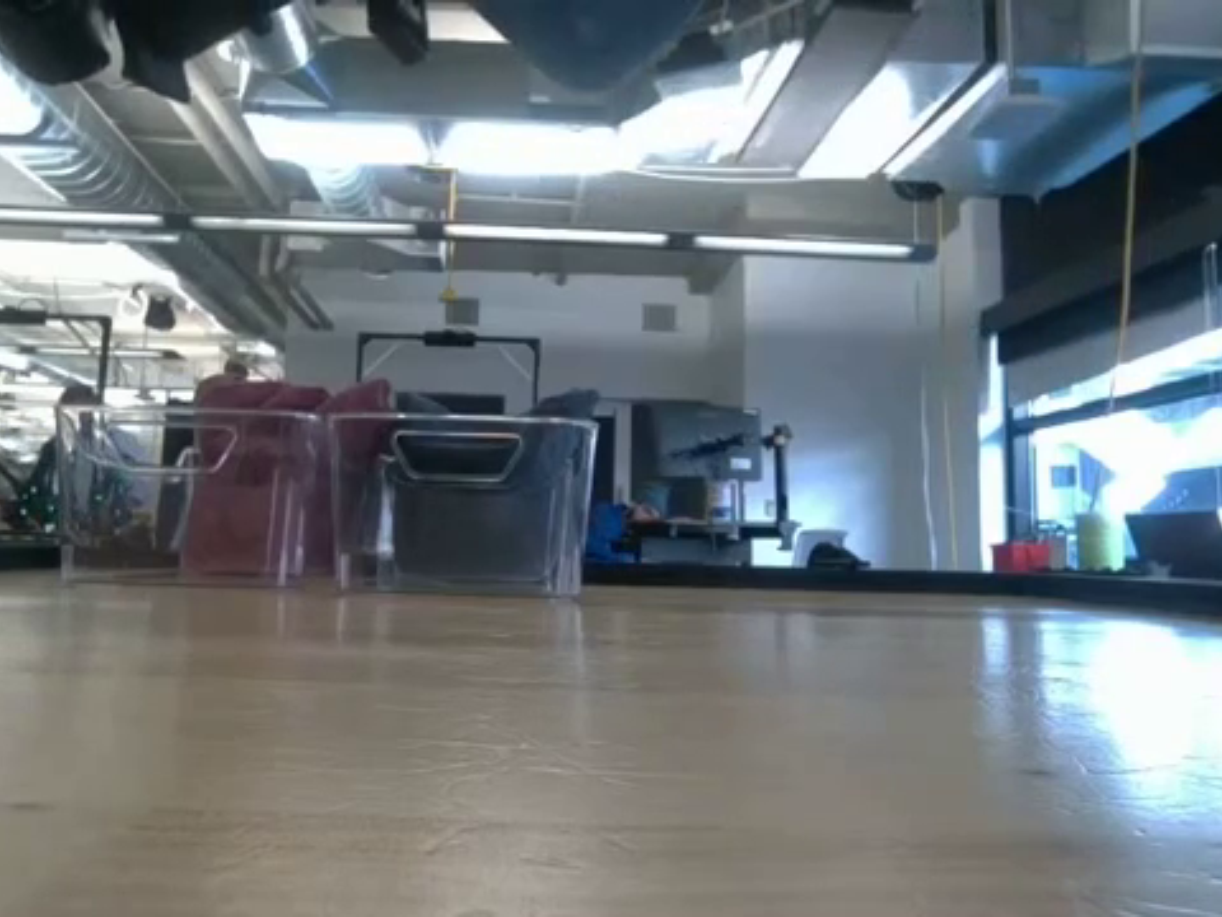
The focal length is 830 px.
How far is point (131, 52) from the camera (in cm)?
45.1
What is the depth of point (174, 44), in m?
0.454
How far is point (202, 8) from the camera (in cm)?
43.5
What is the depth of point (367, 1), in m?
0.467
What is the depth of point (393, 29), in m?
0.460
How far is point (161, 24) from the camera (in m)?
0.442
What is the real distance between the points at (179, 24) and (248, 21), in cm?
3.6
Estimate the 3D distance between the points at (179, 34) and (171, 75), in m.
0.026
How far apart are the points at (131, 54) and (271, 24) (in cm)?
7.8
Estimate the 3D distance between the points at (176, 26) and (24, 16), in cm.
7.1
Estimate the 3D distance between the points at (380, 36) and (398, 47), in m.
0.012
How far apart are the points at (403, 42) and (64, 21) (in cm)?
17.2
